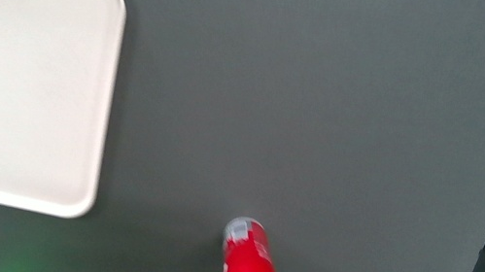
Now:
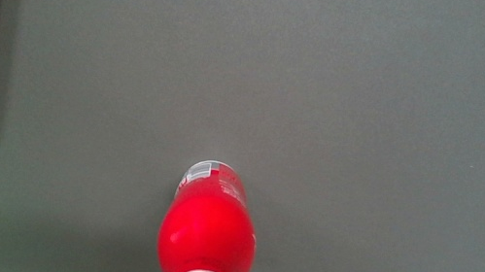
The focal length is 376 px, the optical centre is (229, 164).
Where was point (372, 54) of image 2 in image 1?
[352, 148]
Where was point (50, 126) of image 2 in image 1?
[139, 198]
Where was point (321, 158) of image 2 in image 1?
[316, 215]
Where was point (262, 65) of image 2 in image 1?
[278, 157]
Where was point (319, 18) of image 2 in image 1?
[316, 127]
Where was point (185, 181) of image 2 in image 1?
[231, 237]
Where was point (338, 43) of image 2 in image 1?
[329, 142]
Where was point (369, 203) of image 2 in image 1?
[349, 242]
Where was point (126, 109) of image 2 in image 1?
[189, 186]
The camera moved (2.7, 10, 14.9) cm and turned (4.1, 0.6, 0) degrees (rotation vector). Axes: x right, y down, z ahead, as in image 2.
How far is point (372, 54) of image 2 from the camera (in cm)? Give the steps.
Same point in image 1: (352, 148)
Lens distortion: small
With the camera's turn undone = (352, 148) rotated by (-4.1, -0.6, 0) degrees = (348, 175)
Parallax in y = 175 - 54 = 121 px
Pixels from centre = 175 - 164 = 11 px
Depth = (focal length * move down - pixels from centre * move ahead) / parallax = (376 * 10 - 11 * 14.9) / 121 = (3760 - 163.9) / 121 = 3596.1 / 121 = 29.7 cm
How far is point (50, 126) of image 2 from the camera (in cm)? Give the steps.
Same point in image 1: (139, 198)
Lens distortion: small
With the camera's turn undone = (139, 198) rotated by (-4.1, -0.6, 0) degrees = (134, 225)
Parallax in y = 225 - 126 = 99 px
Pixels from centre = 225 - 164 = 61 px
Depth = (focal length * move down - pixels from centre * move ahead) / parallax = (376 * 10 - 61 * 14.9) / 99 = (3760 - 908.9) / 99 = 2851.1 / 99 = 28.8 cm
